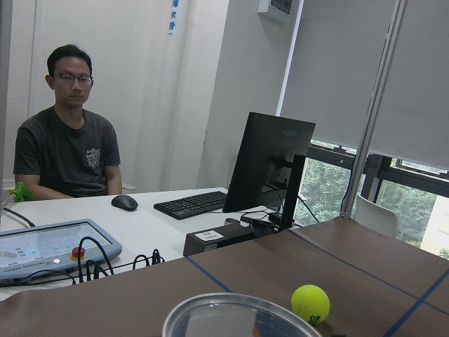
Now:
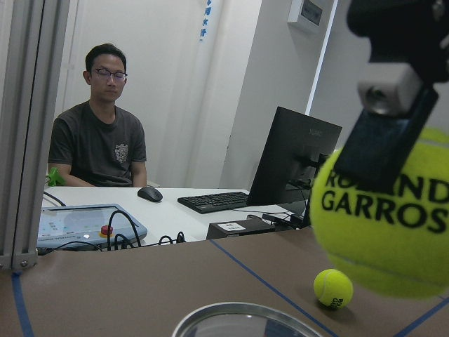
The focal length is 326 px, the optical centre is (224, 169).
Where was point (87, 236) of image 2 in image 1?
[57, 260]
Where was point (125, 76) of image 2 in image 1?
[90, 79]
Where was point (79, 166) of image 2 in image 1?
[48, 175]
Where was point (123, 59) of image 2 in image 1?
[87, 60]
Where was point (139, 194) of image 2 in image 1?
[113, 204]
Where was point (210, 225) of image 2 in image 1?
[187, 235]
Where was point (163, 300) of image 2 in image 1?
out of view
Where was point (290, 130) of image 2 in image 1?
[263, 134]
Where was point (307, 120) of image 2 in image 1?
[279, 121]
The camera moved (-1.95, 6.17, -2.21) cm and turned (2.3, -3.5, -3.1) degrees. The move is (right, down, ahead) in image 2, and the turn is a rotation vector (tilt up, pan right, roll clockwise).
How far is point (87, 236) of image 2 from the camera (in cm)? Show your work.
In image 1: (57, 260)
Lens distortion: small
With the camera's turn undone = (57, 260) rotated by (-2.3, 3.5, 3.1) degrees = (75, 263)
Parallax in y = 263 - 236 = 27 px
Pixels from centre = 263 - 169 = 94 px
Depth = (focal length * move down - pixels from centre * move ahead) / parallax = (326 * 6.17 - 94 * (-2.21)) / 27 = (2011.42 - (-207.74)) / 27 = 2219.16 / 27 = 82.2 cm
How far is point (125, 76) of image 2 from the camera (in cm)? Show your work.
In image 1: (90, 79)
Lens distortion: small
With the camera's turn undone = (90, 79) rotated by (-2.3, 3.5, 3.1) degrees = (118, 88)
Parallax in y = 88 - 76 = 12 px
Pixels from centre = 88 - 169 = -81 px
Depth = (focal length * move down - pixels from centre * move ahead) / parallax = (326 * 6.17 - (-81) * (-2.21)) / 12 = (2011.42 - 179.01) / 12 = 1832.41 / 12 = 152.7 cm
